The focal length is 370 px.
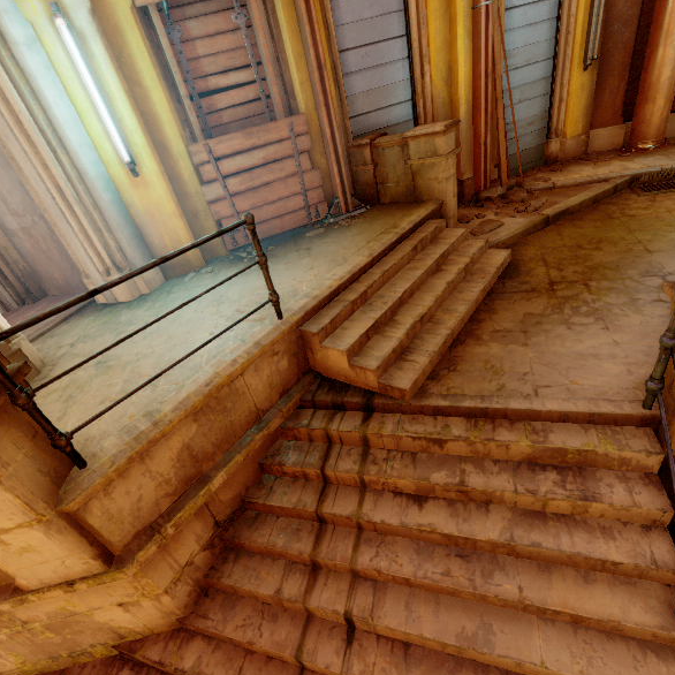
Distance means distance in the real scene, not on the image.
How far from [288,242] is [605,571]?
503 centimetres

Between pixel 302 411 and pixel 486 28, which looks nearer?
pixel 302 411

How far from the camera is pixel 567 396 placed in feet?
9.65

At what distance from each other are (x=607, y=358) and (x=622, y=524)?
1314 mm

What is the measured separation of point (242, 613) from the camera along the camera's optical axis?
10.00 feet

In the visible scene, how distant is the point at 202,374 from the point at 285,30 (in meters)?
4.74

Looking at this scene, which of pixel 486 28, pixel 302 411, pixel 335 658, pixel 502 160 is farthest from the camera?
pixel 502 160

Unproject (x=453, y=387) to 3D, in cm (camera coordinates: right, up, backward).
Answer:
(102, -45, -329)

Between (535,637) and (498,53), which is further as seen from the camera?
(498,53)

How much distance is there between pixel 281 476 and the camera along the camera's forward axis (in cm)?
350

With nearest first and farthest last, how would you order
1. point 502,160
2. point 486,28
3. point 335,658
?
1. point 335,658
2. point 486,28
3. point 502,160

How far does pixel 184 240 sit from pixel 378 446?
3.99 m

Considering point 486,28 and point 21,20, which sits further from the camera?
point 486,28

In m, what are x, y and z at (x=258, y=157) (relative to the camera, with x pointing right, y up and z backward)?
(-1.14, 2.59, -5.36)

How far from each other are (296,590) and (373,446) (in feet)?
4.31

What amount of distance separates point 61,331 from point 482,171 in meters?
6.90

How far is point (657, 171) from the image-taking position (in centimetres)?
611

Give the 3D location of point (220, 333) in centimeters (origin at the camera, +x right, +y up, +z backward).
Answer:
(-96, 3, -299)

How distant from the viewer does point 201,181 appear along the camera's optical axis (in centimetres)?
525

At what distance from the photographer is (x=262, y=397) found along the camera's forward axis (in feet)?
11.1

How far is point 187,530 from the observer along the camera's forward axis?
2.96m

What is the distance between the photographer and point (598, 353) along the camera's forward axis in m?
3.27

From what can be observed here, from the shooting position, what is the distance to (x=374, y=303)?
3991mm
